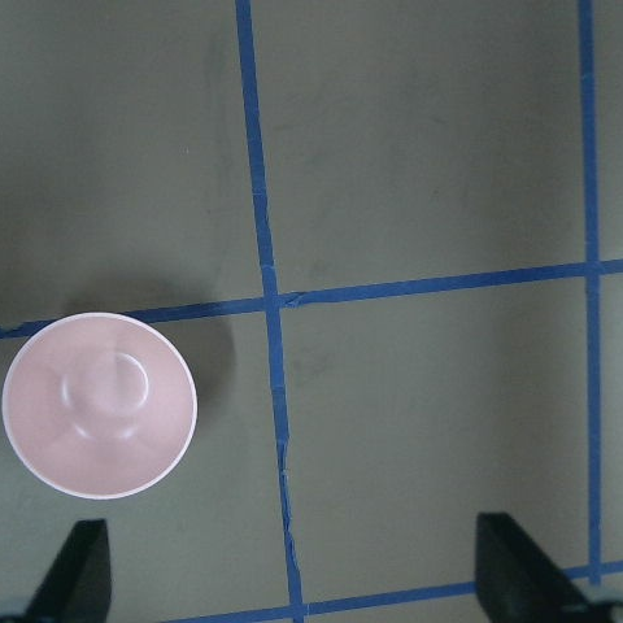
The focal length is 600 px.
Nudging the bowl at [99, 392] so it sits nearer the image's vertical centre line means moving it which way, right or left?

right

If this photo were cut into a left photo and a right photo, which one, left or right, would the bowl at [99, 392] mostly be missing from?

right

